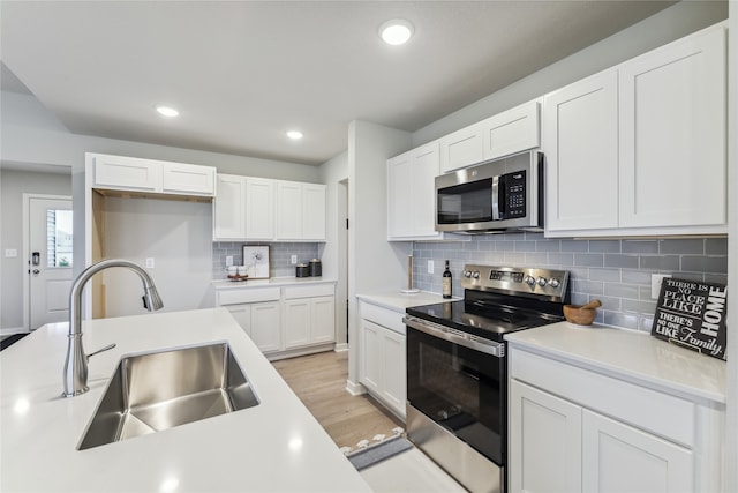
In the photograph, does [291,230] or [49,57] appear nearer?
[49,57]

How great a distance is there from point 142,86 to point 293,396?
2509 millimetres

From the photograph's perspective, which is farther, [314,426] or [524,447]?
[524,447]

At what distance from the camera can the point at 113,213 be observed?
348cm

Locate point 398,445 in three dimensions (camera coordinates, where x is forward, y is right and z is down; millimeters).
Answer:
(2170, 197, 1327)

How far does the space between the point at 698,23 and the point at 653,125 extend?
607mm

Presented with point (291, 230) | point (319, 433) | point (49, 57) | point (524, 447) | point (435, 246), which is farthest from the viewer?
point (291, 230)

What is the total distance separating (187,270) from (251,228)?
0.91 meters

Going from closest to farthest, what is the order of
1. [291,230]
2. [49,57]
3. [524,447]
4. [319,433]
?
[319,433] < [524,447] < [49,57] < [291,230]

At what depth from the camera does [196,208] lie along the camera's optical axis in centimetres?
392

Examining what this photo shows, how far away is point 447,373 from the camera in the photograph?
188 centimetres

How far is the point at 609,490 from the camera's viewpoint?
1.24 m

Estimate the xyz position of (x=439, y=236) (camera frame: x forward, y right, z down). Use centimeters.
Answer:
(250, 55, -8)

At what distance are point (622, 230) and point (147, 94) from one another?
3173 mm

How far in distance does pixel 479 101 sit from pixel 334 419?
8.94 ft

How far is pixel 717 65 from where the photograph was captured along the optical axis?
47.0 inches

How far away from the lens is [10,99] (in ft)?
9.75

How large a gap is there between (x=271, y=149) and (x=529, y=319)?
3306mm

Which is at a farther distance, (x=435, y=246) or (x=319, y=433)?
(x=435, y=246)

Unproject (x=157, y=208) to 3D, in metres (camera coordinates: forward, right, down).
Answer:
(3.69, -2.41, -0.43)

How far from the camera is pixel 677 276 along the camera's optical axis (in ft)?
4.97

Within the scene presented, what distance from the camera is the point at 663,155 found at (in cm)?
134

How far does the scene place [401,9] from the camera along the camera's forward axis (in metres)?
1.59
